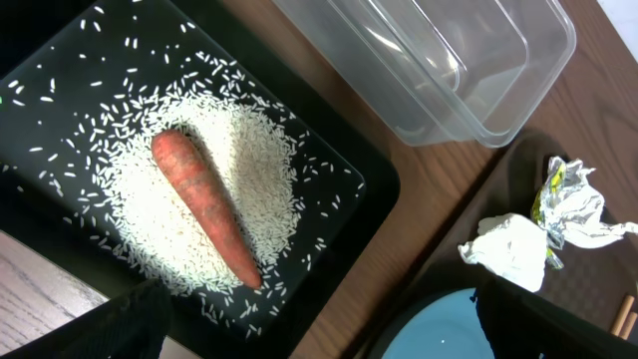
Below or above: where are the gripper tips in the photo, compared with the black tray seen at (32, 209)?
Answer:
Below
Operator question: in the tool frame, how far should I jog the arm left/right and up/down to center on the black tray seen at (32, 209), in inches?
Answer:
7.4 inches to the left, then 1.4 inches down
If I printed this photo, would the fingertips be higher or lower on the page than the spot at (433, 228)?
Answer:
Lower
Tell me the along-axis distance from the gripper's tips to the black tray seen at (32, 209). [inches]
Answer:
About 4.2 inches
